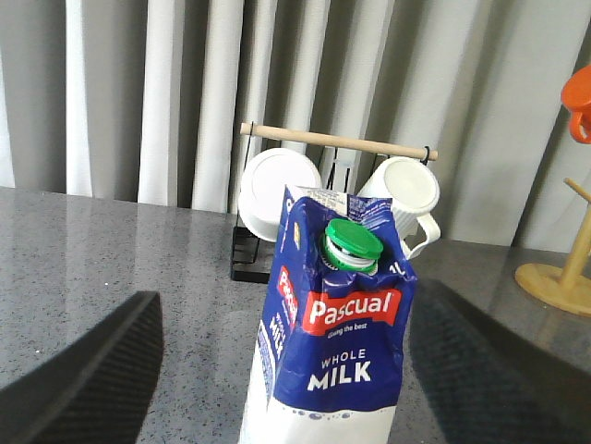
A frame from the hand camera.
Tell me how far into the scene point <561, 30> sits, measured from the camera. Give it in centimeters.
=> Somewhere near 65.3 cm.
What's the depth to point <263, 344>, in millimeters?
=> 277 mm, roughly.
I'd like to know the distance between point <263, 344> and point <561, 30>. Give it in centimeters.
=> Estimated: 63.9 cm.
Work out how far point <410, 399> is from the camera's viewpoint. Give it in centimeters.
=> About 40.0 cm from the camera.
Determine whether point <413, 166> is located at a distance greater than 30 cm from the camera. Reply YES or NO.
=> YES
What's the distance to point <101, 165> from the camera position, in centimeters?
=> Roughly 68.6 cm from the viewpoint.
